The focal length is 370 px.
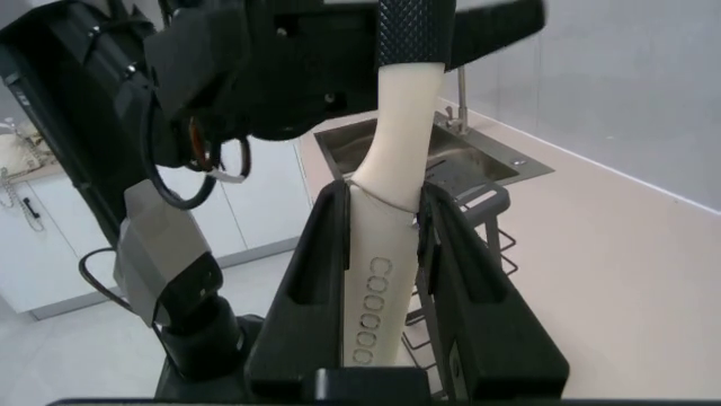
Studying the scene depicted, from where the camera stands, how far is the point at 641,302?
41.5cm

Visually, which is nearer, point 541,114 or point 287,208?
point 541,114

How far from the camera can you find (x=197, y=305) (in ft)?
1.236

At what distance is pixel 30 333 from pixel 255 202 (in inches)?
53.31

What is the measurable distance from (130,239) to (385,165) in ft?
1.025

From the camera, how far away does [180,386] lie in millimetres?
391

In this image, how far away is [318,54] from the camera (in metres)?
0.148

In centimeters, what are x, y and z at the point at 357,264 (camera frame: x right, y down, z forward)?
(0.1, 1.9, 11.7)

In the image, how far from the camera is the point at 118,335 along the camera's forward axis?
1713 mm

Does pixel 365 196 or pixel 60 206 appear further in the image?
pixel 60 206

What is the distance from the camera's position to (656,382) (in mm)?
340

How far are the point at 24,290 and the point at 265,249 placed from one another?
1157mm

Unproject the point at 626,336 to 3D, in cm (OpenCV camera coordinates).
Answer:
(28.8, 14.1, 38.5)

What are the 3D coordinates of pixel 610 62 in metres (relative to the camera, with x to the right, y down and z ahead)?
(0.477, -0.264, 0.678)

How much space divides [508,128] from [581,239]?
1.561 ft

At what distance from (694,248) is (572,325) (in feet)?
0.682

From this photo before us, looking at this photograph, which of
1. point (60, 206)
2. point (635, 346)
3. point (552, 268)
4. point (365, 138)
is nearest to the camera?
point (635, 346)

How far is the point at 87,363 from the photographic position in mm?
1601

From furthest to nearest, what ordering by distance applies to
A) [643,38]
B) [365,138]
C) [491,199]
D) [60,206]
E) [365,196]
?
[60,206]
[365,138]
[643,38]
[491,199]
[365,196]

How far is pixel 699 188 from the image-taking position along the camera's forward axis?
55.3cm

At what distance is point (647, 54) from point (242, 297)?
1.719 m

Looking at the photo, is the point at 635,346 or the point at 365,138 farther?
the point at 365,138

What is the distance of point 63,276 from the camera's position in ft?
5.897
